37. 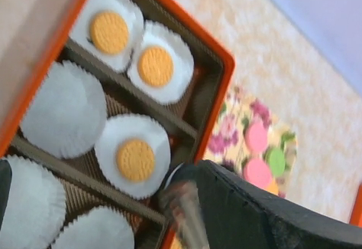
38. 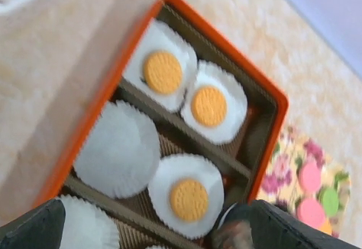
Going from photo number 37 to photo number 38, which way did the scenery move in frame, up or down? down
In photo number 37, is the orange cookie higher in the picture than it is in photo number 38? yes
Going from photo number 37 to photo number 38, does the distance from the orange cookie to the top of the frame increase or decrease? increase
